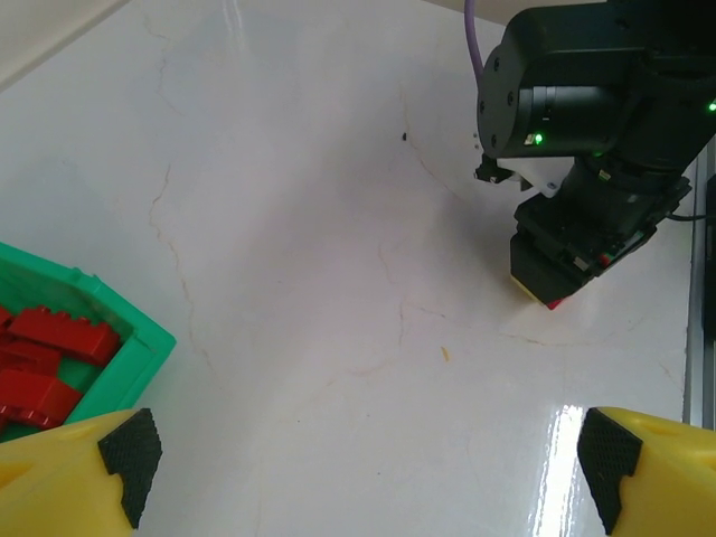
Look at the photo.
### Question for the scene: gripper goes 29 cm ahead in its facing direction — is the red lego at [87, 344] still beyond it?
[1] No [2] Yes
1

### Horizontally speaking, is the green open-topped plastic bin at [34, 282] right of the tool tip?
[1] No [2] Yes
1

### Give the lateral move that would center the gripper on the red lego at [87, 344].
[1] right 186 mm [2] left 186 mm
2

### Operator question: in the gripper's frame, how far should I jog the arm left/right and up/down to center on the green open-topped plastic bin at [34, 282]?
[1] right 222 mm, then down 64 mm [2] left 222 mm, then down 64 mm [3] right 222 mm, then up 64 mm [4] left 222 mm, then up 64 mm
2

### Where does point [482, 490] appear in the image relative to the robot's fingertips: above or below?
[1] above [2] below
2

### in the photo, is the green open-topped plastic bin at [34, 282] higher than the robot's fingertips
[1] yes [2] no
1

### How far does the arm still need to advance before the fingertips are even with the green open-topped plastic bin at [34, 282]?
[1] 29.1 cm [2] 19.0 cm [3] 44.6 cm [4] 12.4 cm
2

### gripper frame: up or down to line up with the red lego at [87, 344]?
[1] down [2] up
1

